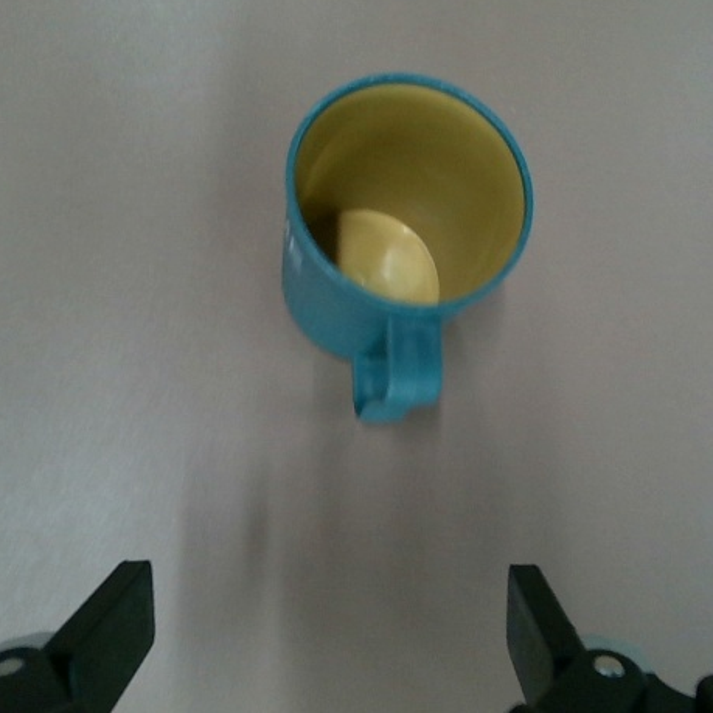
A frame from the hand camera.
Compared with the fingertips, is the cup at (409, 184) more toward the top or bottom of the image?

Top.

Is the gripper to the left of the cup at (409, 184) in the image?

Yep.

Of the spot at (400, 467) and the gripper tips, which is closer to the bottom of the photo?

The gripper tips.

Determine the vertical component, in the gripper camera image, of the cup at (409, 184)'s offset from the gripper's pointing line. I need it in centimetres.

up by 12.3

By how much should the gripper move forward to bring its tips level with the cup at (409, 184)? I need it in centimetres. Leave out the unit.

10.5

